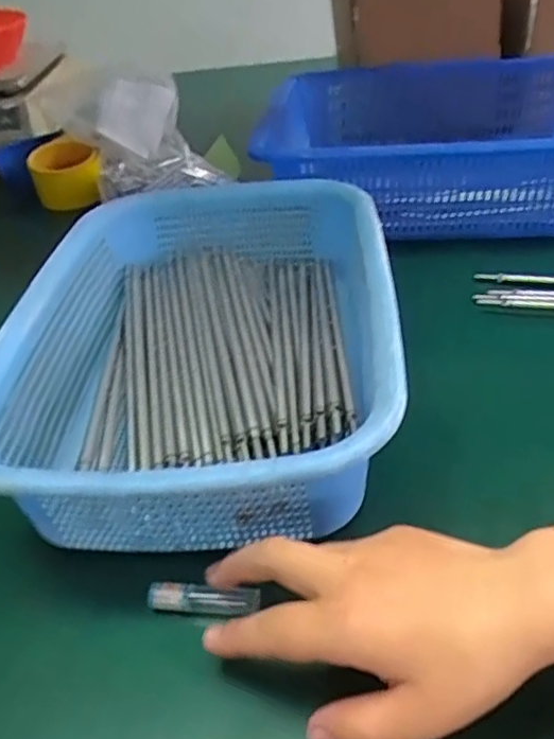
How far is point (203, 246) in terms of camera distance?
1.892 ft

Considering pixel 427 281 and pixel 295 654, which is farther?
pixel 427 281

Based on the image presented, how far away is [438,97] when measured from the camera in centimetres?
76.6

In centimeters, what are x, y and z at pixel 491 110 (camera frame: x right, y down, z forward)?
(26.3, -31.7, 77.3)

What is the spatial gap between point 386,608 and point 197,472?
10.3 cm

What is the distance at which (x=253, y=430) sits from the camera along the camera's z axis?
14.72 inches

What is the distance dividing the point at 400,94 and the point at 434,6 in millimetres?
103

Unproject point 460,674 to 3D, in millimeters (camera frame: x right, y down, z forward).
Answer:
(71, 118, 251)

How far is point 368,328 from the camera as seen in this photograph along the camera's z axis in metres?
0.399

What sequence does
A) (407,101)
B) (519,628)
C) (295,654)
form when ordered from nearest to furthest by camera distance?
(519,628), (295,654), (407,101)

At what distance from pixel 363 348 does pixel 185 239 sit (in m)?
0.248

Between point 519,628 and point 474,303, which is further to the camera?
point 474,303

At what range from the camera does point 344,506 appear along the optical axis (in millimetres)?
348

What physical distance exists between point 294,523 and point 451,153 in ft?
1.110

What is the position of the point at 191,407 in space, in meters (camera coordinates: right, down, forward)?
(-0.054, 0.024, 0.416)

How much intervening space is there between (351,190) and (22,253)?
53.9 centimetres

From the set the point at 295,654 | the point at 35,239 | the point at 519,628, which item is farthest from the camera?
the point at 35,239

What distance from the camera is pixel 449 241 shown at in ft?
2.013

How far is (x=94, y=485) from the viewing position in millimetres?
301

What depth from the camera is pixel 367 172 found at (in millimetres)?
559

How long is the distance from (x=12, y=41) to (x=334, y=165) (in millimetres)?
551

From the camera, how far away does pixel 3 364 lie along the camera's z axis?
39.4cm

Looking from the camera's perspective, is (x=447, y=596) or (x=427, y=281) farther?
(x=427, y=281)
